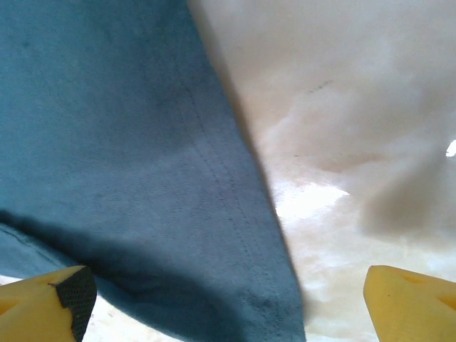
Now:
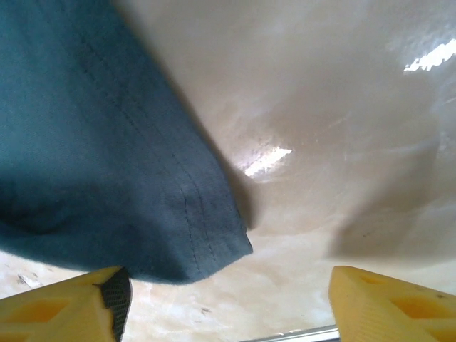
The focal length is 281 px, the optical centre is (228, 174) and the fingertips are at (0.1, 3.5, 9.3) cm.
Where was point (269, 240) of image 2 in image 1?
[315, 337]
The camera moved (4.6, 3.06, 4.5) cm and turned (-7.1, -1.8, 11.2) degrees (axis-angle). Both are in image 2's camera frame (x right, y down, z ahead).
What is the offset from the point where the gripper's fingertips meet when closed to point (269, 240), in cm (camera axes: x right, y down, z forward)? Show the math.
Match in image 1: (315, 337)
Lens distortion: small
Without the rotation = (315, 337) rotated by (7.1, 1.8, -11.2) degrees = (345, 276)
Parallax in x = 345 - 269 = 76 px
Pixels from centre = 345 - 228 = 117 px
Depth = (focal length * move right - pixels from centre * move ahead) / parallax = (281 * 4.6 - 117 * 4.5) / 76 = (1292.6 - 526.5) / 76 = 766.1 / 76 = 10.1 cm
Right of the camera = (x - centre x) * depth / focal length = (269 - 228) * 10.1 / 281 = 1.5 cm
Down from the camera = (y - centre y) * depth / focal length = (240 - 174) * 10.1 / 281 = 2.4 cm
From the fingertips = (right, down, depth) - fingertips = (1.5, 2.4, 10.1) - (0.1, 3.5, 9.3) = (1.4, -1.1, 0.8) cm
Is that point where the fingertips would close? maybe
